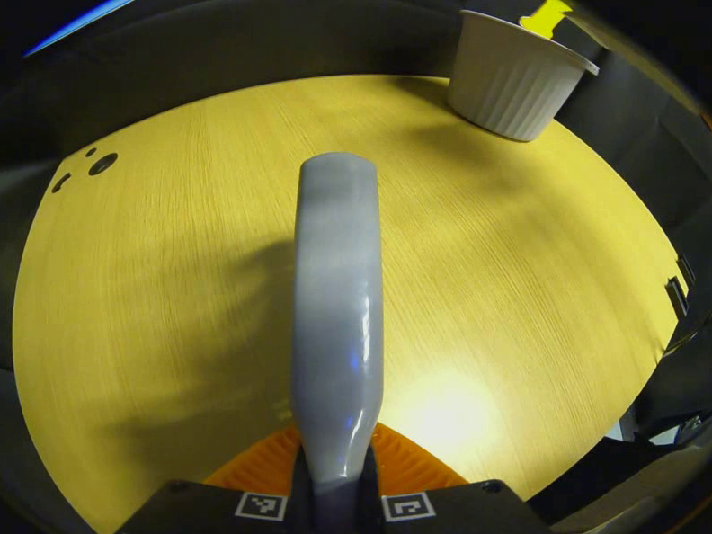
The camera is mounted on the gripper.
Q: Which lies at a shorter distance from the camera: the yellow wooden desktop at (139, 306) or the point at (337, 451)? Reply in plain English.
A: The point at (337, 451) is in front.
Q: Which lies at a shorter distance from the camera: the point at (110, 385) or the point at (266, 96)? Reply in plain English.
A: The point at (110, 385) is in front.
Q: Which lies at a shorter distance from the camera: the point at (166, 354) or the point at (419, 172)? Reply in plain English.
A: The point at (166, 354) is in front.
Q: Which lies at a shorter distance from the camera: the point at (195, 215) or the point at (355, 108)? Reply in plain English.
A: The point at (195, 215) is in front.
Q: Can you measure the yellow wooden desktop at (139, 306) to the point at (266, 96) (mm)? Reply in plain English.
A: Close to 304 mm.
